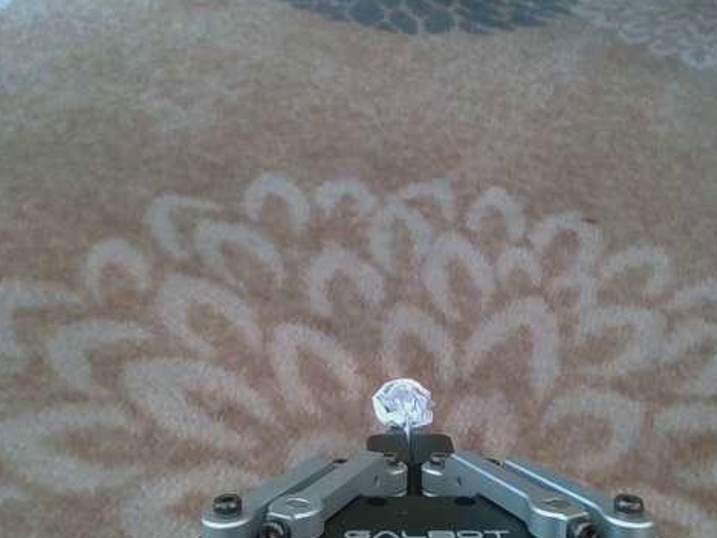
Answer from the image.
### Does the point at column 375, row 355 or the point at column 384, row 2 sit farther from the camera?
The point at column 384, row 2

### Which of the point at column 674, row 482 and the point at column 543, row 173 is at the greater distance from the camera?
The point at column 543, row 173

### Please verify whether the lens is less than 100 centimeters from the point at column 535, row 6.
Yes

### What's the distance from my viewpoint to the point at column 219, row 285?
About 29.3 centimeters

### What's the distance from my viewpoint to the point at column 66, row 385?
About 24.5 centimeters

### Distance of the point at column 543, row 173 relative to the point at column 66, row 385?
About 30.0 centimeters

### Estimate, in the real 3D scene, the distance from the point at column 219, row 285 to the point at column 674, row 482.
About 21.9 centimeters

